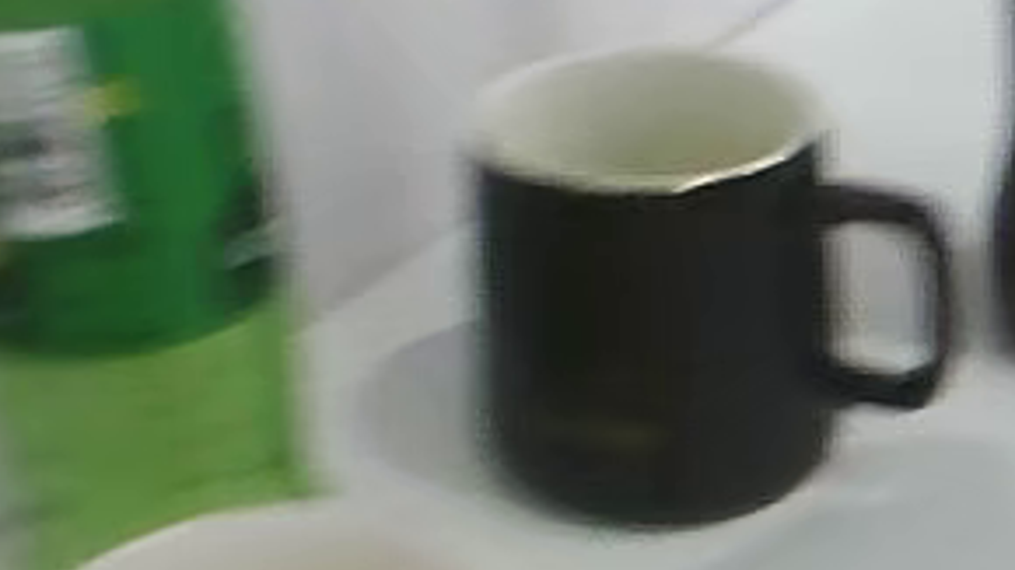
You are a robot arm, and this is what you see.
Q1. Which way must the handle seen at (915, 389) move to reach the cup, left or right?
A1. Left.

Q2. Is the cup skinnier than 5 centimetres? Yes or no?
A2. No.

